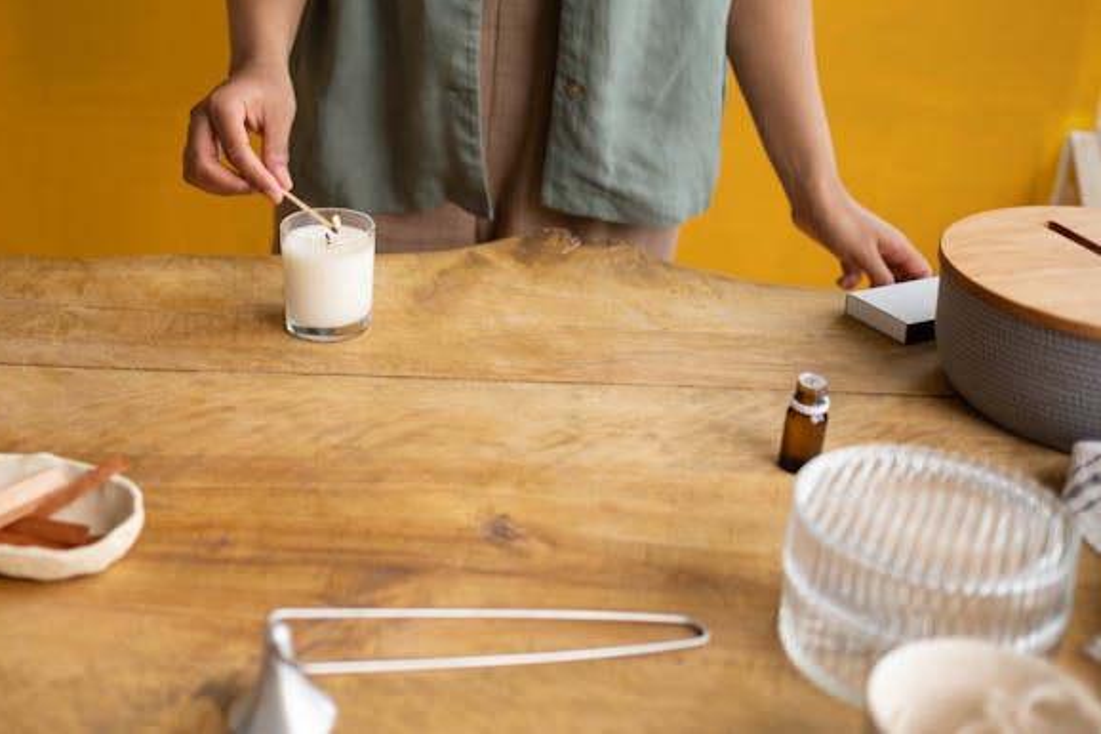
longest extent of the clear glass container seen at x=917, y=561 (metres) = 0.15
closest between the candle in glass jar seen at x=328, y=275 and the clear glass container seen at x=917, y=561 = clear glass container
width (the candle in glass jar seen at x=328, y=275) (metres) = 0.06
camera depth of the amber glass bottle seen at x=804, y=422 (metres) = 1.06
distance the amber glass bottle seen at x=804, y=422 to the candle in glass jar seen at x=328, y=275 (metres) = 0.32
